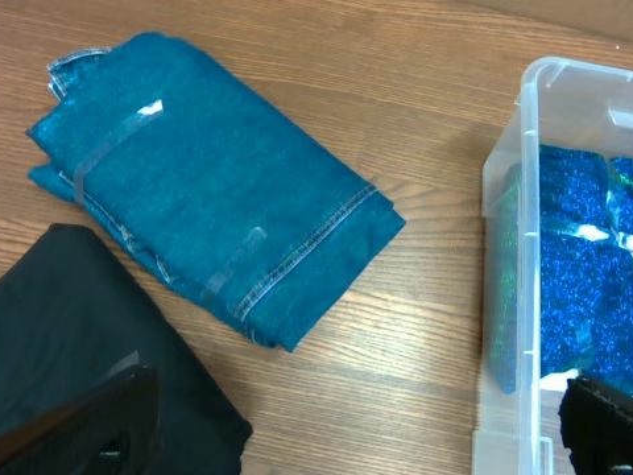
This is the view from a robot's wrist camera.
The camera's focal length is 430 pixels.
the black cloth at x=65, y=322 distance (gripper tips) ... 32.6 centimeters
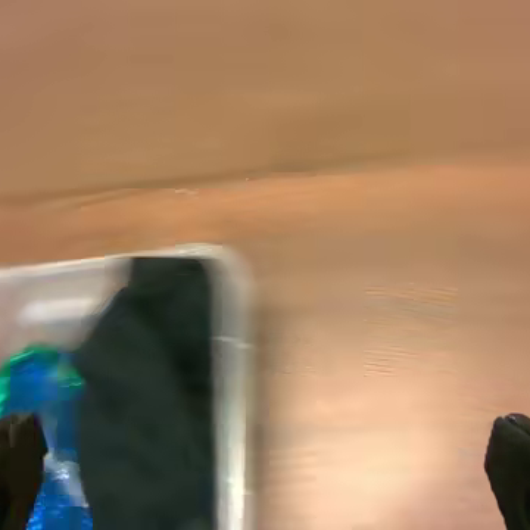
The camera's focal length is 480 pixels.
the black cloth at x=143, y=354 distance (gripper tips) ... 24.0 centimeters
